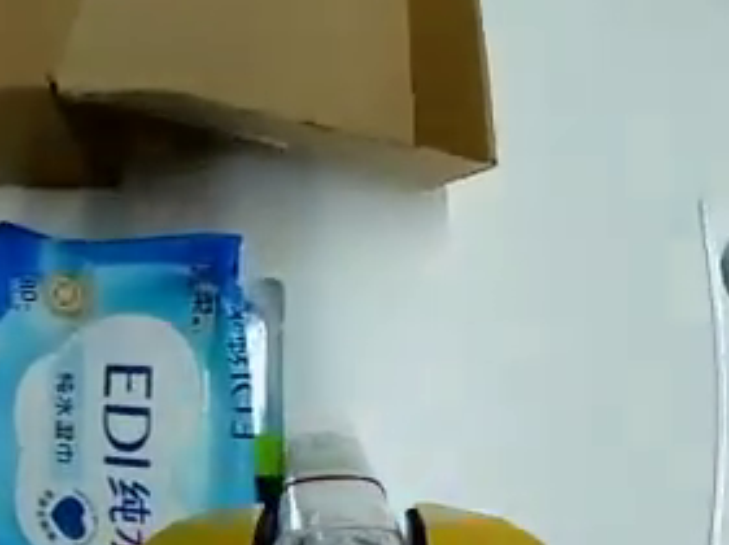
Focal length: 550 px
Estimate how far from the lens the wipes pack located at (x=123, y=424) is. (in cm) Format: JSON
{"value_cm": 17.0}
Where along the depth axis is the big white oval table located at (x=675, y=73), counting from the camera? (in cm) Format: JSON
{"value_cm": 28.9}
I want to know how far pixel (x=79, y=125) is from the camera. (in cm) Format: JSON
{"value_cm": 16.9}
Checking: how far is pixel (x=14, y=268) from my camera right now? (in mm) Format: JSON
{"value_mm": 173}
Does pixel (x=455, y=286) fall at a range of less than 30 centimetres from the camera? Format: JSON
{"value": true}
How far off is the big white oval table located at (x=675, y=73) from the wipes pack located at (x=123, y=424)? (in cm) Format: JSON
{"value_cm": 35.2}
